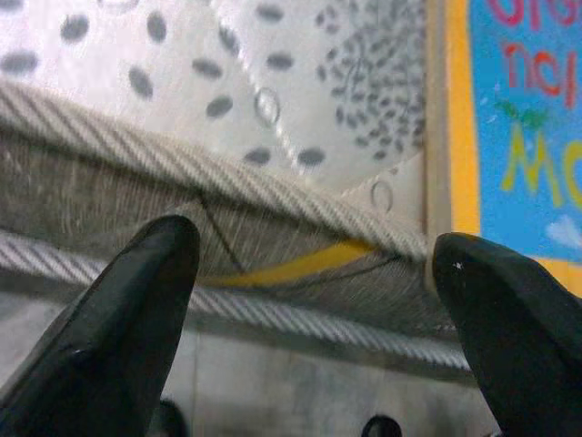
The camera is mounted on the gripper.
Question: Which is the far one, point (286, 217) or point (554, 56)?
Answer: point (554, 56)

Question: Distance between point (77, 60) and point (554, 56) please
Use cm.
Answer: 18.4

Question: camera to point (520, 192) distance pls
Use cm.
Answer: 14.3

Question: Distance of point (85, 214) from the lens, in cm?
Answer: 11.2

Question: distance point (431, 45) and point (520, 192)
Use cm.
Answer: 6.7

